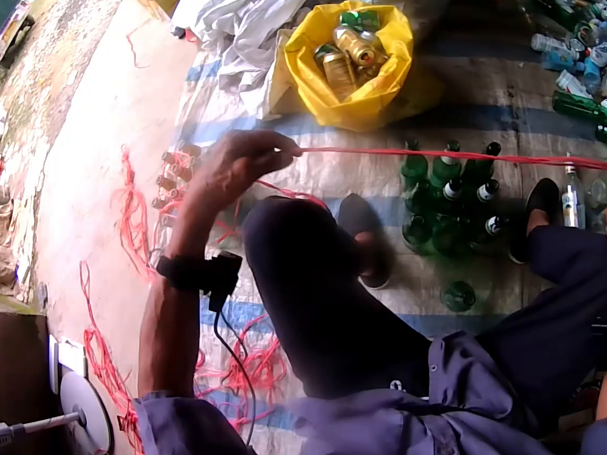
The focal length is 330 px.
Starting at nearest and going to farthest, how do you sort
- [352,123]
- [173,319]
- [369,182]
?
[173,319]
[352,123]
[369,182]

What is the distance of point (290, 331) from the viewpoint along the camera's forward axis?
45.2 centimetres

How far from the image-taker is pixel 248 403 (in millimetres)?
860

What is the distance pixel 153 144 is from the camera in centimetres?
122.5

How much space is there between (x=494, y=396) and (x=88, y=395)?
4.902 feet

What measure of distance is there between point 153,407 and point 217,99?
1.11 meters

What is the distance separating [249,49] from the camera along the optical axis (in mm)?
939

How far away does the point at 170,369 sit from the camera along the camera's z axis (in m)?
0.32

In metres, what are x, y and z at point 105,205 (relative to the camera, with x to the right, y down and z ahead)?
(-0.865, -0.096, 1.257)

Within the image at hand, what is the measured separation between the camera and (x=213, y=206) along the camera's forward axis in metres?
0.35

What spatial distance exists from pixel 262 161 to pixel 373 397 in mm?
333

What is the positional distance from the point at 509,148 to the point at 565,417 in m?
0.75

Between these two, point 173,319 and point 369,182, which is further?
point 369,182

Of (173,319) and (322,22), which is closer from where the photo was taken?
(173,319)

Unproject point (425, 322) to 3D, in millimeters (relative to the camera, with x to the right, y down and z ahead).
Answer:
(305, 244, 784)

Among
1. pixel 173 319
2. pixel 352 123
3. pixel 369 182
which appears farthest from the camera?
pixel 369 182

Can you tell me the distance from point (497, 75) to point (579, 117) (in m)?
0.31

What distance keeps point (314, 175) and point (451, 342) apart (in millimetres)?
639

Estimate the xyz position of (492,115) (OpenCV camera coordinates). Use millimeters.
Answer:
(547, -339, 830)

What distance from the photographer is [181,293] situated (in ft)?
1.13

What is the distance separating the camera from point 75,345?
1170 mm

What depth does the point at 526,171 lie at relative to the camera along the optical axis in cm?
77.4
